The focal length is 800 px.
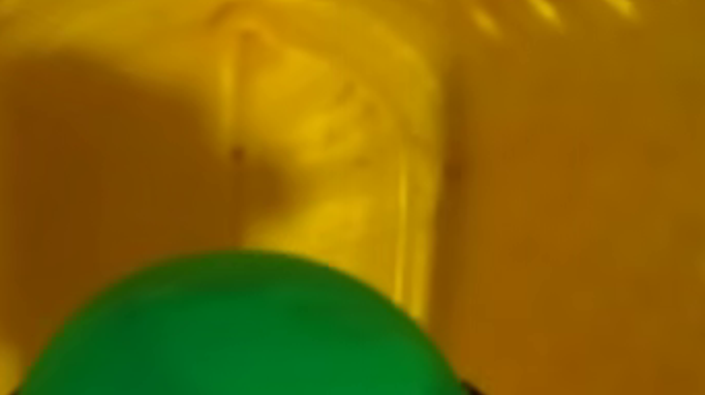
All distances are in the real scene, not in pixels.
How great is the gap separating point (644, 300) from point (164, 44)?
0.13 m

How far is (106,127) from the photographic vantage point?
0.659 feet

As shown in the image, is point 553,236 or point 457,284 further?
point 457,284

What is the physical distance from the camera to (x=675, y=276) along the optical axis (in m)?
0.17

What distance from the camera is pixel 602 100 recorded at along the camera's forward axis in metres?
0.19

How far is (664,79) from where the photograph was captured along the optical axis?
0.17m

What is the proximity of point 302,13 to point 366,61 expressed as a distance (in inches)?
0.86

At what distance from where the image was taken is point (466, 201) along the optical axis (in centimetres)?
22.3

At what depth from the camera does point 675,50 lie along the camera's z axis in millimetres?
166

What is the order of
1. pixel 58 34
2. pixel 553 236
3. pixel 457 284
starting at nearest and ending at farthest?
pixel 58 34
pixel 553 236
pixel 457 284

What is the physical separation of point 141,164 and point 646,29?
132 mm

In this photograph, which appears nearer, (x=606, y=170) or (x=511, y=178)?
(x=606, y=170)

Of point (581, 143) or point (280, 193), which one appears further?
point (280, 193)

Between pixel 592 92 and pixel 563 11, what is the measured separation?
21 mm

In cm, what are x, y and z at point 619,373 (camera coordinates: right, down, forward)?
(6.6, 4.1, 18.5)

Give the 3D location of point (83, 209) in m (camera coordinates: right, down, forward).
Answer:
(-0.071, 0.003, 0.204)

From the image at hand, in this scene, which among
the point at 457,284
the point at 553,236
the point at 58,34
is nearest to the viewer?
the point at 58,34

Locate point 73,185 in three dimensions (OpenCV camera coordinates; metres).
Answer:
(-0.073, -0.004, 0.201)

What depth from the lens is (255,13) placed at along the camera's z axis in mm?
202

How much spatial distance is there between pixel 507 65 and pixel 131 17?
9.6 centimetres

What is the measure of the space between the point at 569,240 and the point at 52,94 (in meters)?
0.14

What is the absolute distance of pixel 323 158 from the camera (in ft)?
0.72

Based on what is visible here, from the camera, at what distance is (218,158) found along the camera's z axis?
213mm
